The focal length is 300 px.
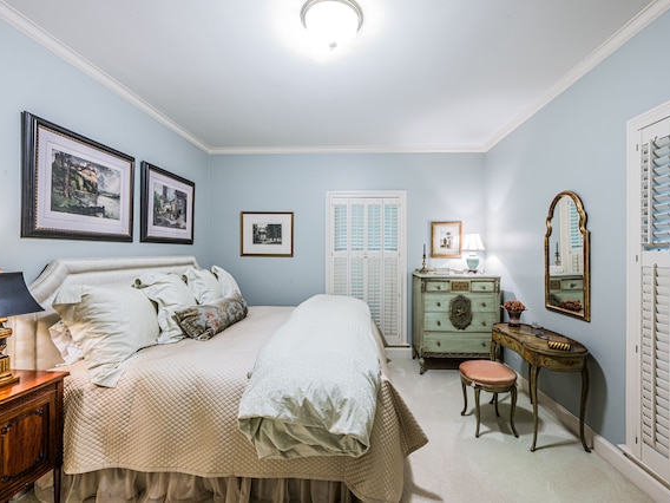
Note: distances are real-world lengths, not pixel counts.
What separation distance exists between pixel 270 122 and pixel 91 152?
1.58m

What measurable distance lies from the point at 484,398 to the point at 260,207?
3373mm

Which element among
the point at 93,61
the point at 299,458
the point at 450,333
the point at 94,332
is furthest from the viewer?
the point at 450,333

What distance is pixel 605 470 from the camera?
5.90ft

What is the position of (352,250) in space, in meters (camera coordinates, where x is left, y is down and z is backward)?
(-0.24, -0.01, -3.90)

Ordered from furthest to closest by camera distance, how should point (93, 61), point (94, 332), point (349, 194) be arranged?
point (349, 194), point (93, 61), point (94, 332)

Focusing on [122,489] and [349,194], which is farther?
[349,194]

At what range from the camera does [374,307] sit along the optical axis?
12.6ft

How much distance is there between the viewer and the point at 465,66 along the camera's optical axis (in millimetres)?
2146

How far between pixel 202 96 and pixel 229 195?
59.6 inches

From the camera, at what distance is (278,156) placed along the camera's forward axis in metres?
3.97

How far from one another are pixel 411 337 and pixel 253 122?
10.4 ft

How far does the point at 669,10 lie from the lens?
1515mm

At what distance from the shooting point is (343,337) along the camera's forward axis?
1.83 meters

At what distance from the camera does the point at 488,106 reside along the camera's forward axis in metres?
2.75

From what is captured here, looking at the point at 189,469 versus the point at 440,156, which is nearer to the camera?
the point at 189,469

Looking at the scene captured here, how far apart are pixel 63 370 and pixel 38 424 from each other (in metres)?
0.32

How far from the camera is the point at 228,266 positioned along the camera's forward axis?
403cm

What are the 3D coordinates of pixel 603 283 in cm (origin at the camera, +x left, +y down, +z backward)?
(-185, 22, -195)

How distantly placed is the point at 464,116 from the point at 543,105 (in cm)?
68

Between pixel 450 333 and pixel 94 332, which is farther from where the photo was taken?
pixel 450 333

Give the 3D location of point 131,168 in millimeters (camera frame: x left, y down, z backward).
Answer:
(1802, -740, -2707)

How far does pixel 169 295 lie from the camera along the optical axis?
2312 mm
